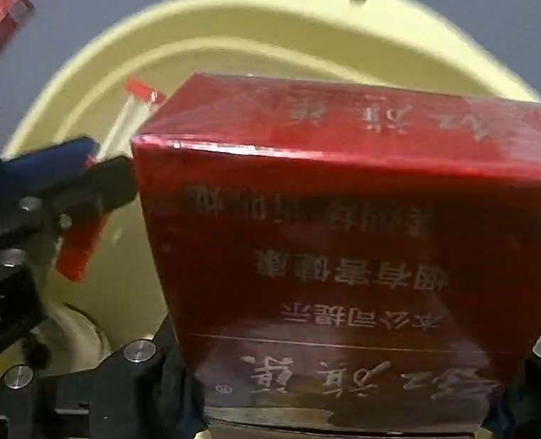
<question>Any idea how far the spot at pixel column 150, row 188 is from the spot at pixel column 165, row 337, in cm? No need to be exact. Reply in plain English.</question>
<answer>The distance from the spot at pixel column 150, row 188 to the spot at pixel column 165, row 337 is 5 cm.</answer>
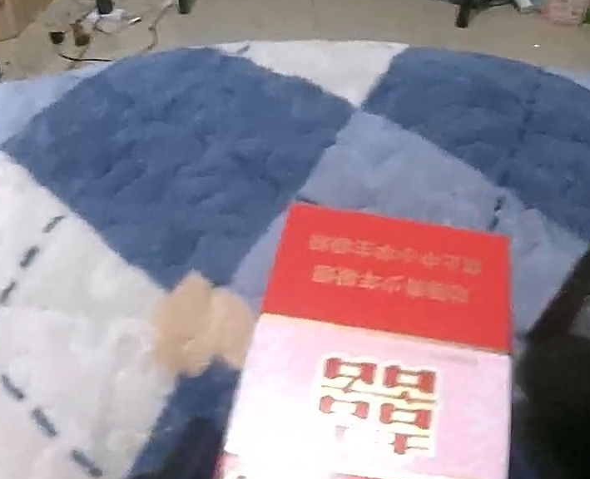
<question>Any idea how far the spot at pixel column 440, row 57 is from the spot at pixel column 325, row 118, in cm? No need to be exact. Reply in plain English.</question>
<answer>The distance from the spot at pixel column 440, row 57 to the spot at pixel column 325, row 118 is 7 cm.</answer>
